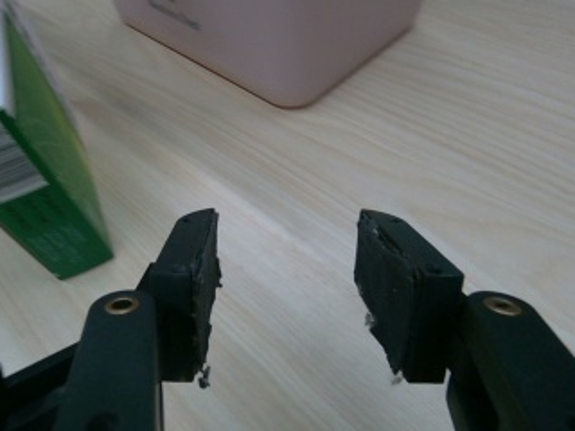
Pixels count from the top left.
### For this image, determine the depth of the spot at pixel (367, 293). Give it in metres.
~0.10 metres

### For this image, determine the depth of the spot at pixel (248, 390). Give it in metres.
~0.15 metres

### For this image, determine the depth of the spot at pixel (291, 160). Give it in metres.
~0.22 metres

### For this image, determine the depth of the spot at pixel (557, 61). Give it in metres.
~0.27 metres

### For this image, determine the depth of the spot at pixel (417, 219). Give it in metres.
~0.20 metres

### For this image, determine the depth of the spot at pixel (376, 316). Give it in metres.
~0.09 metres

